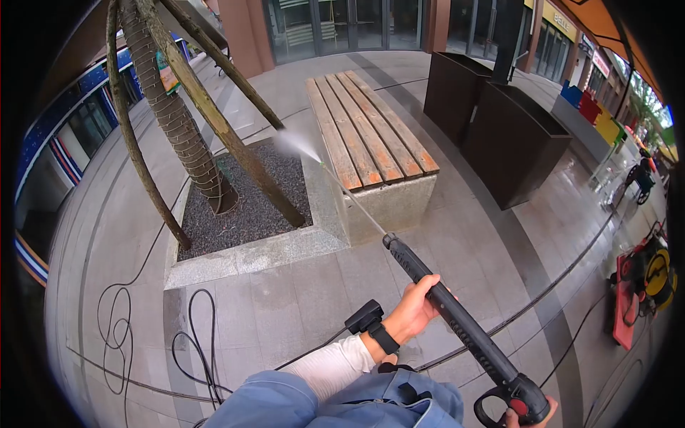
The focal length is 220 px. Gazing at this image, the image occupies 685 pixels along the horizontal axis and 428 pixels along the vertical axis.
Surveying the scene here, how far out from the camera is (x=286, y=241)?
145.2cm

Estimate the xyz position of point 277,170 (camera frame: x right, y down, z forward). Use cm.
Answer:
(-68.4, -45.4, 195.9)

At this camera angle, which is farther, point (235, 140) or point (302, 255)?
point (302, 255)

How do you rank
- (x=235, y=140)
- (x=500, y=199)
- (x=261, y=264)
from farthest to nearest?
(x=500, y=199), (x=261, y=264), (x=235, y=140)

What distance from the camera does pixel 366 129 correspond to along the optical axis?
123.1cm

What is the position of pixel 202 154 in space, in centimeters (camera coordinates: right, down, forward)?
(-104.8, -45.4, 124.9)

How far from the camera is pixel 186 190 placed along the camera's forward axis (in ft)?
6.047

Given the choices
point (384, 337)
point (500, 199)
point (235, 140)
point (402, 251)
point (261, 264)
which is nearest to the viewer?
point (384, 337)

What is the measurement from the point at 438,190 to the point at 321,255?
106.3 cm

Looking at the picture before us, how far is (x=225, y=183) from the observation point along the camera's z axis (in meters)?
1.537

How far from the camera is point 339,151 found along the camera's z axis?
1.128 metres

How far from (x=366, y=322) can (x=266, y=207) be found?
5.194ft

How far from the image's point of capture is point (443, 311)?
1.047 ft

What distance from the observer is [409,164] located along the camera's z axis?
1039 mm

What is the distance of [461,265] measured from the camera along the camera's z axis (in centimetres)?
134.0

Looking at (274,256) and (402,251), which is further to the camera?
(274,256)

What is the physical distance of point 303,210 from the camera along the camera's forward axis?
1635 millimetres

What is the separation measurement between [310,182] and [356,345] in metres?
1.561

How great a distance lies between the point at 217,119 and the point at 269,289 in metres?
1.065

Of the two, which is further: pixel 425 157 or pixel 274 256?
pixel 274 256

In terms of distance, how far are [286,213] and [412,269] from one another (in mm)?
1201

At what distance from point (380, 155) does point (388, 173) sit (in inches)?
5.26

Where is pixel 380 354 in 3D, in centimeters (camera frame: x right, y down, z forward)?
(4.7, 21.7, 30.1)
